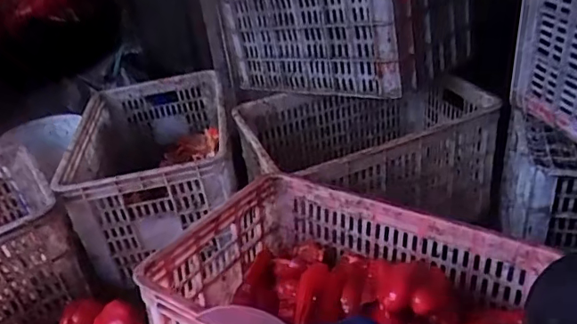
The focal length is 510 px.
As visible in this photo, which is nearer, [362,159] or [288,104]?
[362,159]

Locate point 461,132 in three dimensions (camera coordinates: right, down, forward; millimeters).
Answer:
(356, -61, 1051)

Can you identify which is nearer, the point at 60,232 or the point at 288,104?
the point at 60,232

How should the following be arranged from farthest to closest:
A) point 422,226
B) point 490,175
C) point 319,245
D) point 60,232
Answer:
point 490,175, point 60,232, point 319,245, point 422,226

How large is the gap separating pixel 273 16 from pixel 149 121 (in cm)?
57.3

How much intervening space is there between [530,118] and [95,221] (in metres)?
0.90

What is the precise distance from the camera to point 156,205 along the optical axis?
42.28 inches

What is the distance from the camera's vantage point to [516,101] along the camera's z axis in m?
1.01

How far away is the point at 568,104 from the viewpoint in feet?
2.83

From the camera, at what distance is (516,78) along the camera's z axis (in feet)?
3.24

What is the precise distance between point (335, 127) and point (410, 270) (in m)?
0.70

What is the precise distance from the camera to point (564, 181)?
0.86 m

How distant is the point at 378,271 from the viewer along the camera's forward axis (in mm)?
744

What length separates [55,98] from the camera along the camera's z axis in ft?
5.65

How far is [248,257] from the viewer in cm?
93.3

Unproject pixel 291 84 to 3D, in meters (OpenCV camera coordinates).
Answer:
(0.008, -0.189, 1.240)

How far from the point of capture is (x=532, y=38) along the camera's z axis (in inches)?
35.32

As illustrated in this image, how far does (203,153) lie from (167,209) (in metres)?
0.31

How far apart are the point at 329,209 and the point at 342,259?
94mm

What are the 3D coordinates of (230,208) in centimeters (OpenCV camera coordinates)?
(-9.8, 7.9, 86.2)

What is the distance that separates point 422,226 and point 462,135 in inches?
13.38

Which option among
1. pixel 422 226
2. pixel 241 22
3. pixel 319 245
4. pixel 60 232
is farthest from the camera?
pixel 241 22

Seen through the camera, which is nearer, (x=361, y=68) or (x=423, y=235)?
(x=423, y=235)
